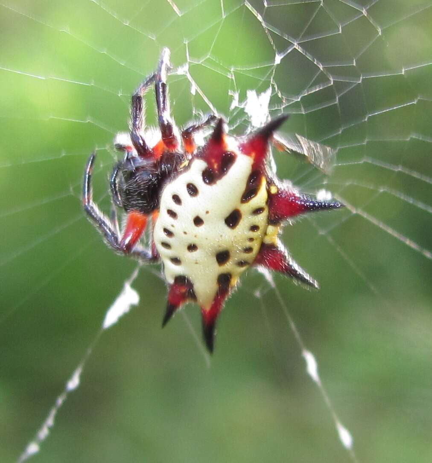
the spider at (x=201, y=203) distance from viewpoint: 40 mm
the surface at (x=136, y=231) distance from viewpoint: 50 mm
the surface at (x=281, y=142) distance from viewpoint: 43 mm
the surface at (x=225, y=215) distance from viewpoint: 40 mm
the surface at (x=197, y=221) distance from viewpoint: 41 mm
